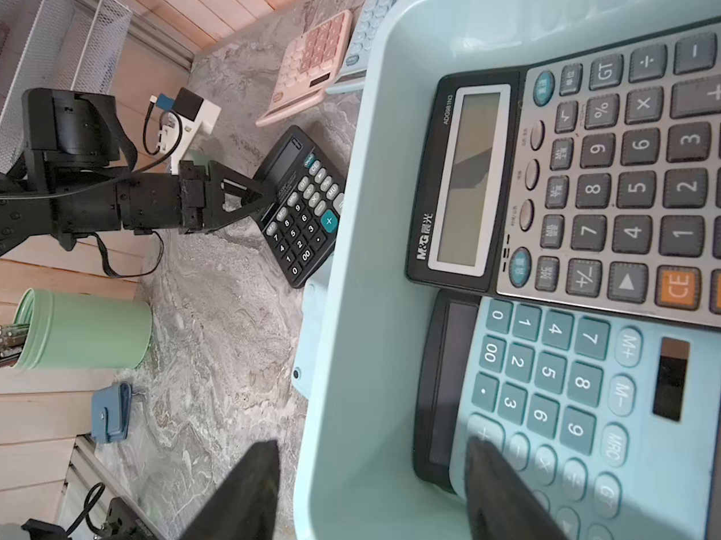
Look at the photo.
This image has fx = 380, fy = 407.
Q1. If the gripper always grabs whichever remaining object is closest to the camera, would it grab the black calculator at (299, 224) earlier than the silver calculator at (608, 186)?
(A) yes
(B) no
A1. B

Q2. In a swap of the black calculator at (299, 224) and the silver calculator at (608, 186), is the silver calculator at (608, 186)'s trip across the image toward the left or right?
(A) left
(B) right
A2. A

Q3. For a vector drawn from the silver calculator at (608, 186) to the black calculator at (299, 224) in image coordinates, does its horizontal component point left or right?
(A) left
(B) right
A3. A

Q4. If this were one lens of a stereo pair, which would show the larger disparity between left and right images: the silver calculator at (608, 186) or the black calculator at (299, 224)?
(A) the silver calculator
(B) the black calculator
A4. A

